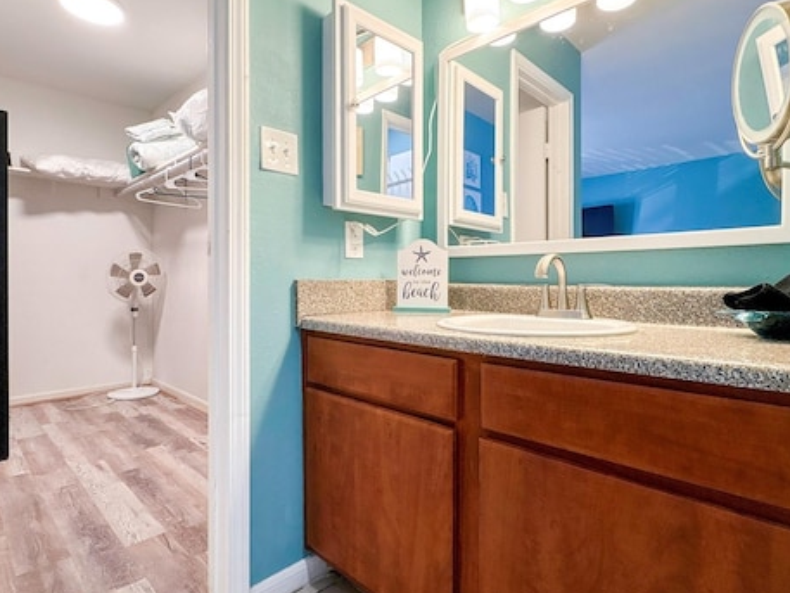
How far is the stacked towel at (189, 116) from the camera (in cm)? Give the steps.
Edges: (202, 88), (201, 143)
Real span ~ 28.3 cm
Span in the image = sqrt((202 - 201)**2 + (143 - 88)**2) = 55 px
Focal length ~ 430 px
Depth = focal length * real span / span in the image = 430 * 28.3 / 55 = 221.3 cm
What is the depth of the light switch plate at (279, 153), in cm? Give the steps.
Edges: (278, 128), (278, 173)
Real span ~ 13.1 cm
Span in the image = 173 - 128 = 45 px
Depth = focal length * real span / span in the image = 430 * 13.1 / 45 = 125.2 cm
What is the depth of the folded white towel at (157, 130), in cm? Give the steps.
Edges: (127, 136), (177, 125)
Real span ~ 31.9 cm
Span in the image = sqrt((177 - 127)**2 + (136 - 125)**2) = 51 px
Depth = focal length * real span / span in the image = 430 * 31.9 / 51 = 269.0 cm
